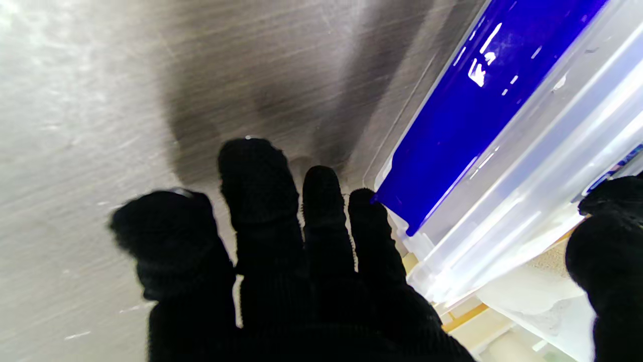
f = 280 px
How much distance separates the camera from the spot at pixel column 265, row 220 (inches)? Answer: 3.3 inches
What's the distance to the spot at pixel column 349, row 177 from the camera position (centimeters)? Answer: 15.9 centimeters
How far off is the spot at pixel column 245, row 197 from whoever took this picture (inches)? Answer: 3.2 inches
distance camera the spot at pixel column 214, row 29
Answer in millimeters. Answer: 79 millimeters
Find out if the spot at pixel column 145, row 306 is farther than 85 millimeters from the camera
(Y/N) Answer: Y
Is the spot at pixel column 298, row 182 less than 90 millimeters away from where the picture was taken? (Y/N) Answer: N
